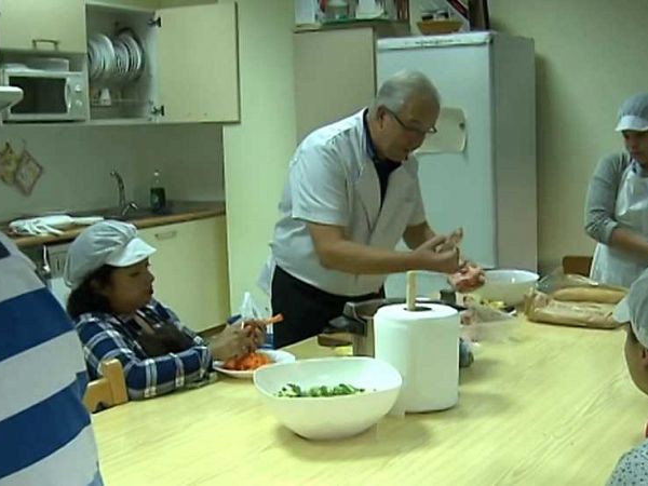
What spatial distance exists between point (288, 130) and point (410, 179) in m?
2.27

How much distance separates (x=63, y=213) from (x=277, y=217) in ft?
4.03

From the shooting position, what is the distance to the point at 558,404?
6.61 ft

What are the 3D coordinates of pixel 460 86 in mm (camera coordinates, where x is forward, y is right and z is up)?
(4307, 631, 721)

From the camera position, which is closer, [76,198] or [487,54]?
[487,54]

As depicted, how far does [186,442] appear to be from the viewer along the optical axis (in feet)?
6.03

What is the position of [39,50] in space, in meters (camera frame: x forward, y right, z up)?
(4.78, -1.44, 0.97)

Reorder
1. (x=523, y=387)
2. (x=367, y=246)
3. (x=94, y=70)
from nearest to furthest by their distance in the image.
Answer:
(x=523, y=387) < (x=367, y=246) < (x=94, y=70)

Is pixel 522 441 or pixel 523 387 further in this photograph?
pixel 523 387

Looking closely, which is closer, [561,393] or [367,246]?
[561,393]

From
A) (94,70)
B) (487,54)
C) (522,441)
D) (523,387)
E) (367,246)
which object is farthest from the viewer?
(94,70)

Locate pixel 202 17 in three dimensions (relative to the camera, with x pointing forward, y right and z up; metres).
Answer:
(5.33, -0.69, 1.28)

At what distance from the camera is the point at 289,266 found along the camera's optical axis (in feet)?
9.84

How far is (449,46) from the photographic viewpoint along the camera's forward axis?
4.30 m

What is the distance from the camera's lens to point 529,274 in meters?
3.04

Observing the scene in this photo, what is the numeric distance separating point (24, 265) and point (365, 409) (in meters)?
1.21

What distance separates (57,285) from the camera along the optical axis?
14.8 ft

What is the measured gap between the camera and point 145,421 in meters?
1.97

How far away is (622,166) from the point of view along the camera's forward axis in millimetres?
3606

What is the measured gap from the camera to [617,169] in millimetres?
3603

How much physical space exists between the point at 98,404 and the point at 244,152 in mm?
3391

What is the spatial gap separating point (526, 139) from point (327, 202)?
80.5 inches

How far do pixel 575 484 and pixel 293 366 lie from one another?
26.5 inches
